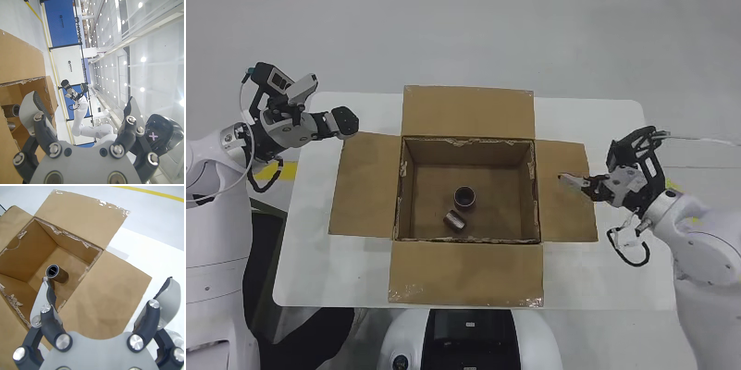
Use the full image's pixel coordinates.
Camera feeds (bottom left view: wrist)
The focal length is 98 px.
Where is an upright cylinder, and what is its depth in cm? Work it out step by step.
Position in the image: (57, 273)
Edges: (47, 268), (68, 278)
Size in the image = sqrt((68 - 47)**2 + (278 - 268)**2) = 23 px
Real size ~ 8.1 cm
Distance from the camera = focal length * real size / size in the image = 98 * 8.1 / 23 = 34.5 cm
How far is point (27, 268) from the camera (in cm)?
38.9
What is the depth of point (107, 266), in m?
0.209
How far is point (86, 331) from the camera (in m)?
0.174
